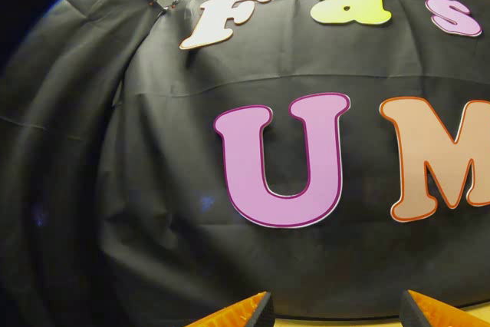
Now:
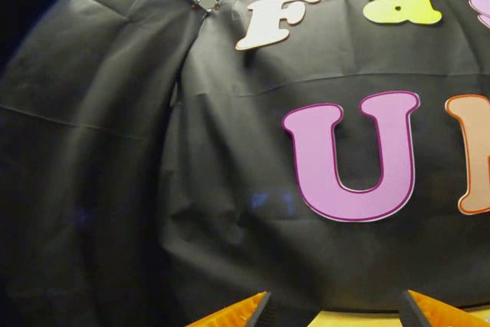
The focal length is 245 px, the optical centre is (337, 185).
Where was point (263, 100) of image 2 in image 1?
[198, 100]
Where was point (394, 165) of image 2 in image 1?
[321, 169]
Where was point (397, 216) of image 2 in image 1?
[326, 223]
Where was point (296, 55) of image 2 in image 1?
[234, 56]
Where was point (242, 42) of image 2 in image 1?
[187, 41]
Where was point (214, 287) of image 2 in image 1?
[153, 292]
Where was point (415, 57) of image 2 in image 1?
[355, 58]
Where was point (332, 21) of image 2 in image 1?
[277, 21]
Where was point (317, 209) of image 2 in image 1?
[245, 214]
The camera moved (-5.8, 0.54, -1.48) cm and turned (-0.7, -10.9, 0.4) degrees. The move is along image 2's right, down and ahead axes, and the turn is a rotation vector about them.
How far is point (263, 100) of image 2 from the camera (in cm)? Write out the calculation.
Same point in image 1: (198, 100)
Lens distortion: too large to triangulate
Depth ~ 59.7 cm
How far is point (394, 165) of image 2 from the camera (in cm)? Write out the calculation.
Same point in image 1: (321, 169)
Lens distortion: small
Corrected for the turn = (321, 169) rotated by (0.7, 10.9, -0.4) degrees = (368, 166)
Shift in x = 368 - 394 = -26 px
Pixels from centre = 368 - 337 = 31 px
Depth = (focal length * move right - pixels from centre * move ahead) / shift = (245 * (-5.8) - 31 * (-1.48)) / (-26) = (-1421 - (-45.88)) / (-26) = -1375.12 / (-26) = 52.9 cm
